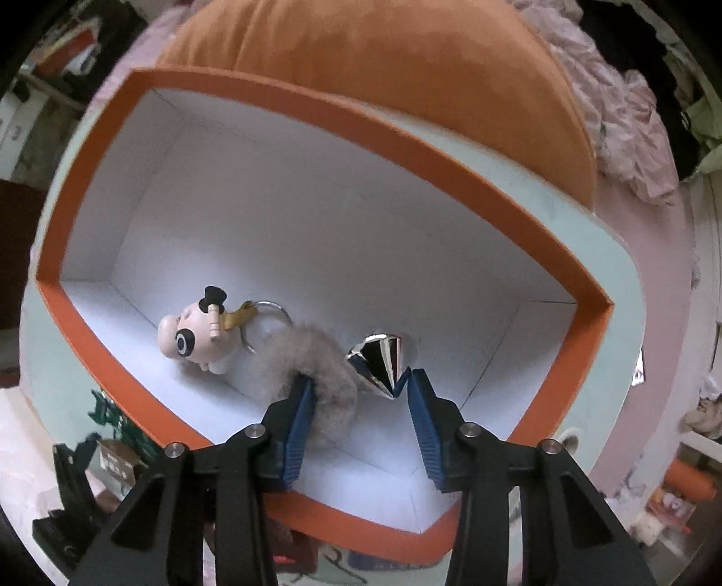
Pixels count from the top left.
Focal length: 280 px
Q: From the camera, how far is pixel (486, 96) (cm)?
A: Roughly 9 centimeters
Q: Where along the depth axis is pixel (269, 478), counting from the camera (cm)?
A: Roughly 6 centimeters
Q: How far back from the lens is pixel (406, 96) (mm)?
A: Roughly 106 millimeters
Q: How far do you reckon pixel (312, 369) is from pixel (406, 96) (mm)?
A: Roughly 136 millimeters
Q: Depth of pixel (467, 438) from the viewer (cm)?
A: Roughly 7 centimeters
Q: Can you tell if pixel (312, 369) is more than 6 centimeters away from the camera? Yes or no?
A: Yes
